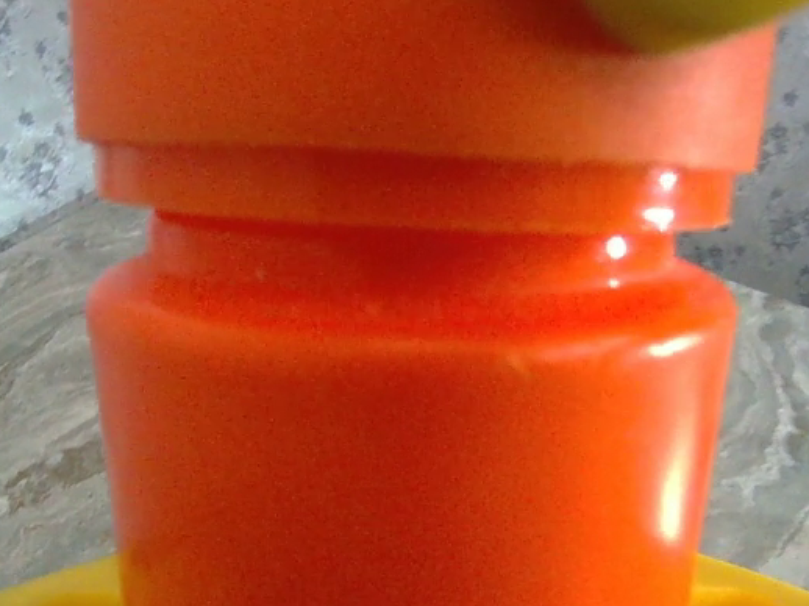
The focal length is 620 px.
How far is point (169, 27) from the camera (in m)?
0.042
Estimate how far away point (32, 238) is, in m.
0.507
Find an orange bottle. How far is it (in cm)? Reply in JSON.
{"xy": [411, 353], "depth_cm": 4.1}
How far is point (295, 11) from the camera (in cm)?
3.9
